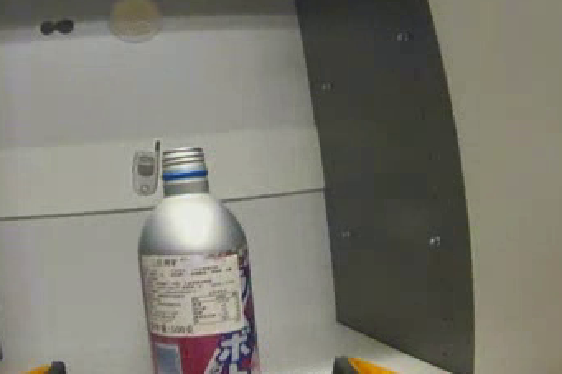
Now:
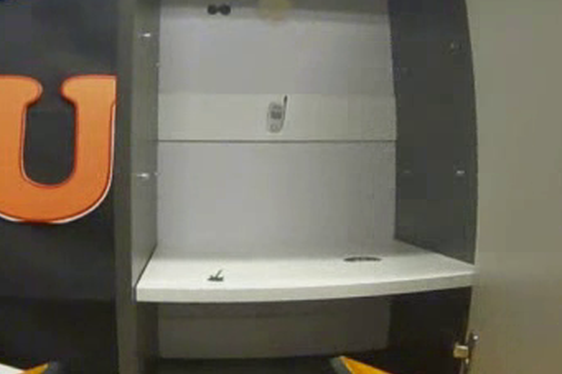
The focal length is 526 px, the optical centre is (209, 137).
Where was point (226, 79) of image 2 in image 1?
[74, 124]
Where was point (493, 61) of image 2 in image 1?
[486, 53]
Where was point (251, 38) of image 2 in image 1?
[105, 63]
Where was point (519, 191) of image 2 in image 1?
out of view
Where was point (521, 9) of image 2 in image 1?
out of view
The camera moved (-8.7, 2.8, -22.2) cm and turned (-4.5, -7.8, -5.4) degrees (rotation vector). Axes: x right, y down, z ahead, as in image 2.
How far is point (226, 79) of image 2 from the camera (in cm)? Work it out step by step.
Same point in image 1: (74, 124)
Lens distortion: too large to triangulate
Estimated depth ~ 72.3 cm
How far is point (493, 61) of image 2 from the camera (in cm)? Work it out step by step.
Same point in image 1: (486, 53)
Lens distortion: too large to triangulate
Estimated depth ~ 44.1 cm
